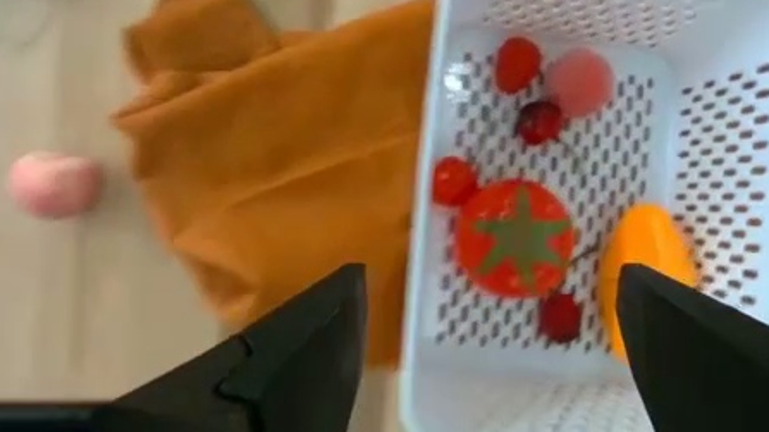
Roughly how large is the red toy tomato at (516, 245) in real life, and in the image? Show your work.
Actual size ≈ 5.1 cm
Edge pixels: (516, 179), (516, 296)
Size in pixels = 296 - 179 = 117 px
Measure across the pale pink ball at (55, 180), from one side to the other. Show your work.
Actual size ≈ 2.9 cm
Edge pixels: (55, 154), (55, 217)
Size in pixels = 217 - 154 = 63 px
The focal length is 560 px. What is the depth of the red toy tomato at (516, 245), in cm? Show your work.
Depth = focal length * actual size / size in pixels = 560 * 5.1 / 117 = 24.4 cm
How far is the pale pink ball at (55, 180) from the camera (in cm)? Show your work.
Depth = focal length * actual size / size in pixels = 560 * 2.9 / 63 = 25.8 cm
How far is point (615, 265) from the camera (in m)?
0.27
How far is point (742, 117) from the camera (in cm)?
24.8
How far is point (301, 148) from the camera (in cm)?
26.7
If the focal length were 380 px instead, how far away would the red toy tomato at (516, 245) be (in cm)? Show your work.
Depth = focal length * actual size / size in pixels = 380 * 5.1 / 117 = 16.6 cm
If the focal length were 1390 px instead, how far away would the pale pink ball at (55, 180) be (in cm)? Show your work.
Depth = focal length * actual size / size in pixels = 1390 * 2.9 / 63 = 64.0 cm
